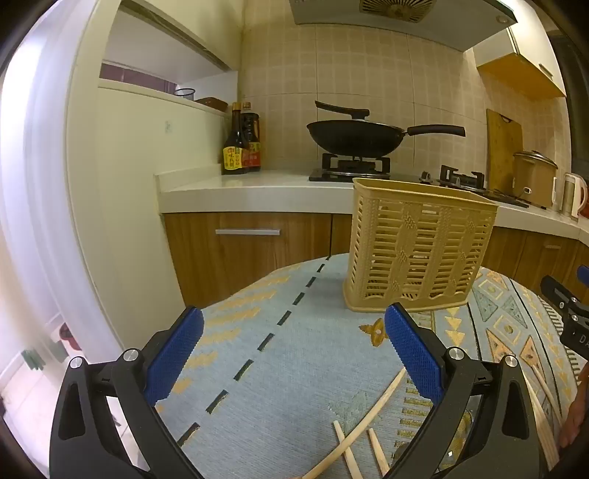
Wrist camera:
nearest pick (the spot at column 287, row 235, the beige slatted utensil basket at column 416, row 247) - The beige slatted utensil basket at column 416, row 247.
depth to the spot at column 447, row 253 - 21.5 centimetres.
sensor-to-spot at column 402, row 71 distance - 73.2 centimetres.
the spot at column 368, row 94 depth value - 80.9 centimetres.
depth to the spot at column 158, row 408 - 12.7 centimetres.
